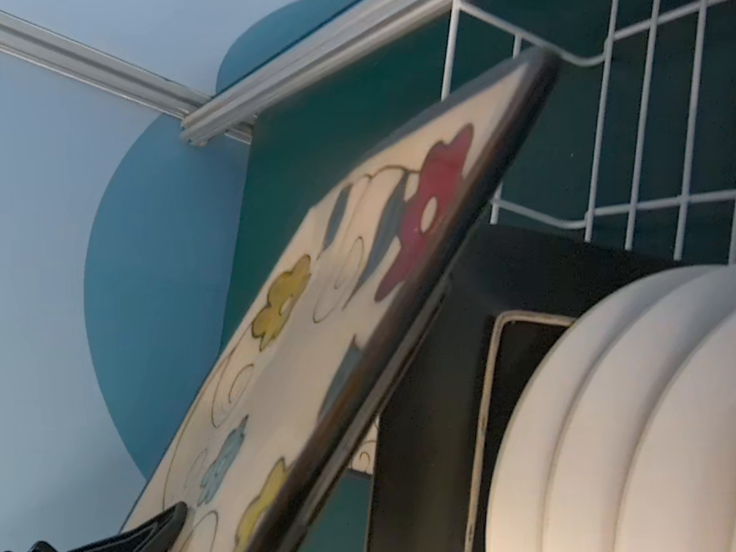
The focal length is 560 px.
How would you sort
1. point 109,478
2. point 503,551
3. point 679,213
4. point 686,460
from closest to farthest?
point 686,460 < point 503,551 < point 679,213 < point 109,478

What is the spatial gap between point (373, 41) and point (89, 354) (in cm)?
52.5

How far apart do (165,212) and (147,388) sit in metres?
0.250

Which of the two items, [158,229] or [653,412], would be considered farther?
[158,229]

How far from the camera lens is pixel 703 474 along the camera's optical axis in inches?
7.32

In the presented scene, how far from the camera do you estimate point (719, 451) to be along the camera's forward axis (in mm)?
186

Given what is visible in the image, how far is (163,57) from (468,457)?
66.2 cm

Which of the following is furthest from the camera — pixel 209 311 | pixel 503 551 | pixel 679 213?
pixel 209 311

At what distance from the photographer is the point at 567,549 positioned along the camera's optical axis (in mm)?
203

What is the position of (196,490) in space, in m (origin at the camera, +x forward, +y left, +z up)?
(0.207, 0.067, -0.078)

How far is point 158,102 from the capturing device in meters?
0.779

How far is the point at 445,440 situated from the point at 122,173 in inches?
26.92

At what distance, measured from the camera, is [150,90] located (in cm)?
76.2

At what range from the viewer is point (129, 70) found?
734 millimetres

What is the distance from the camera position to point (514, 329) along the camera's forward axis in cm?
23.6

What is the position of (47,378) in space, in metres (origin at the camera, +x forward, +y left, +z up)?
(0.680, 0.434, -0.129)

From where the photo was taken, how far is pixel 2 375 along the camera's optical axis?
0.639m

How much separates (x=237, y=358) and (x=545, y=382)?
0.413 feet

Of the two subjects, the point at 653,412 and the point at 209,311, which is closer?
the point at 653,412

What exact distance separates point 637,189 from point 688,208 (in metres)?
0.030

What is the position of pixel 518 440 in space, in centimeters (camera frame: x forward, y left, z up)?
(22.1, -5.2, -5.6)

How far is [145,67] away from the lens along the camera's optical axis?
2.427 feet

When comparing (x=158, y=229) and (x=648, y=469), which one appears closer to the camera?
(x=648, y=469)
